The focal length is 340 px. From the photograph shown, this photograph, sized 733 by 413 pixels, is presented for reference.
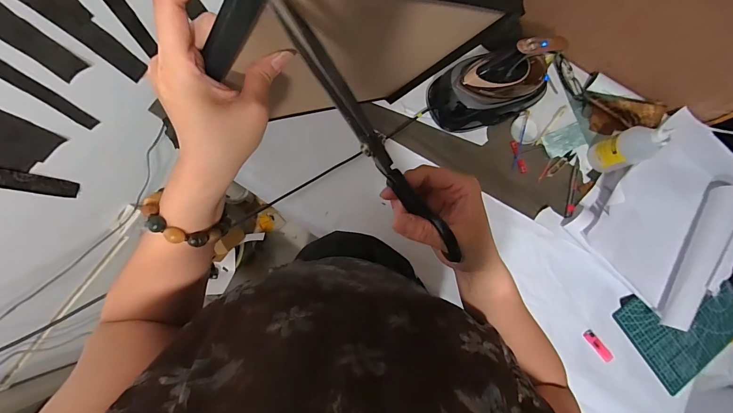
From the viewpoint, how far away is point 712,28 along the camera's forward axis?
0.73 metres

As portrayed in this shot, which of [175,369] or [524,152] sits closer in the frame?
[175,369]

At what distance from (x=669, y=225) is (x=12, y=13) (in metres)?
1.32

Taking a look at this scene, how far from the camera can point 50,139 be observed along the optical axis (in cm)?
66.6

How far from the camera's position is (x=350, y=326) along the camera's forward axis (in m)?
0.27

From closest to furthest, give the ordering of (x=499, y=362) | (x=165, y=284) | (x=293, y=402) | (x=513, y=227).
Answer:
(x=293, y=402)
(x=499, y=362)
(x=165, y=284)
(x=513, y=227)

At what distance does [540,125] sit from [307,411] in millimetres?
880

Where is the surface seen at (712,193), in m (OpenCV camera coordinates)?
(0.803, -0.030, 0.785)

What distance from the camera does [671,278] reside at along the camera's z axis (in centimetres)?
78.4

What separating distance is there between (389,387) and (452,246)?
0.12m

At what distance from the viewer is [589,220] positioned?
79.8cm

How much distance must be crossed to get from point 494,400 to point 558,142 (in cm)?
79.3

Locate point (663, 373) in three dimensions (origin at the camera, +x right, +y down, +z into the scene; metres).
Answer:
(0.687, 0.386, 0.784)

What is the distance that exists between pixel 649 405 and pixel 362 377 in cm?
89.2

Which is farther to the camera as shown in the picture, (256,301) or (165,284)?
(165,284)

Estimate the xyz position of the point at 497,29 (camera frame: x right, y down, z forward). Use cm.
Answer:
(33.0, -44.4, 85.3)

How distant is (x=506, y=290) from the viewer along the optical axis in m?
0.34

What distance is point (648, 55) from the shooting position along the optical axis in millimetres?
851

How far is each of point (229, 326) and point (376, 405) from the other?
12.8 centimetres

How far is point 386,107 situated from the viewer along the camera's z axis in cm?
83.8

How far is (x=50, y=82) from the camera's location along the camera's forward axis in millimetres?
600

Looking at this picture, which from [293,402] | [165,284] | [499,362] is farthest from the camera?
[165,284]

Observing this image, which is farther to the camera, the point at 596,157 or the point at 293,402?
the point at 596,157
